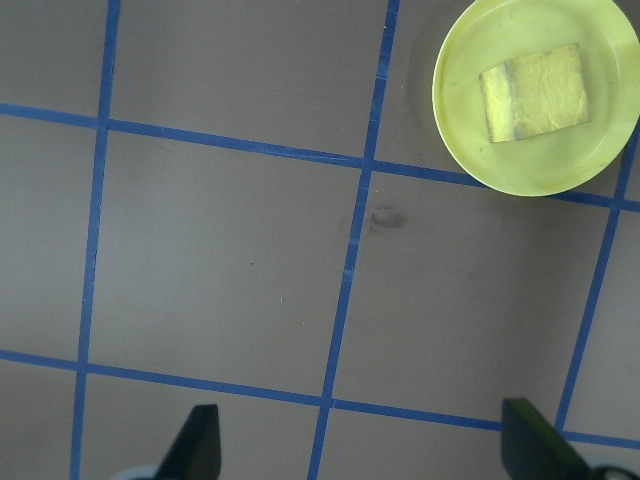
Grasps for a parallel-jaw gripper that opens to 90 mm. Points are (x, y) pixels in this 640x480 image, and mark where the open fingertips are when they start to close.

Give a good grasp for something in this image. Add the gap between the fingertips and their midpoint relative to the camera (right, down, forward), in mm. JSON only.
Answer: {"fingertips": [[515, 51], [527, 146]], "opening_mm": 78, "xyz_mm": [164, -116, 384]}

